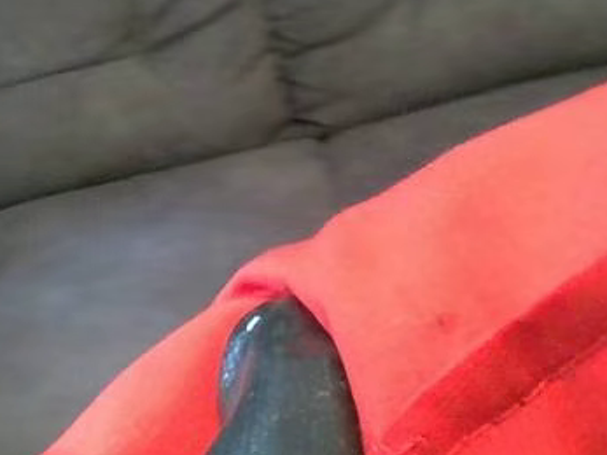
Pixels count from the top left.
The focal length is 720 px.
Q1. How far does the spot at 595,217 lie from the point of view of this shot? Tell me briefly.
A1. Close to 6.4 centimetres.

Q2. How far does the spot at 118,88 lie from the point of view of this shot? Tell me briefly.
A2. Close to 75.9 centimetres.

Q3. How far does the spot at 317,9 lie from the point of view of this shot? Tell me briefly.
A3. Close to 75.7 centimetres.

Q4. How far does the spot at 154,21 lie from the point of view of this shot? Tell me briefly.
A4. Close to 74.4 centimetres.

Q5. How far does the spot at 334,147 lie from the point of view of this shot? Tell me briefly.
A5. Close to 77.9 centimetres.

